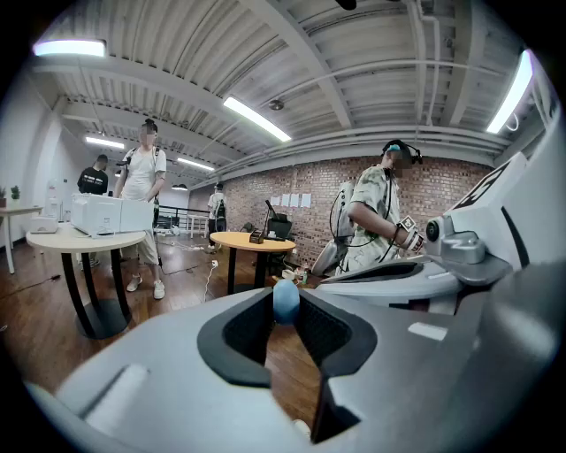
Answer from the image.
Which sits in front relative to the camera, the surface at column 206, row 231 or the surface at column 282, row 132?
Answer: the surface at column 282, row 132
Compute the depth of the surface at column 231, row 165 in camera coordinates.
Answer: about 13.6 ft
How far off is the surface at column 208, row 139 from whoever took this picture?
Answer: about 10.0 ft
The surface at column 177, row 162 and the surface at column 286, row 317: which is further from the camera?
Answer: the surface at column 177, row 162
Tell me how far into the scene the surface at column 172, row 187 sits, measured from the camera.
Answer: about 14.0 ft
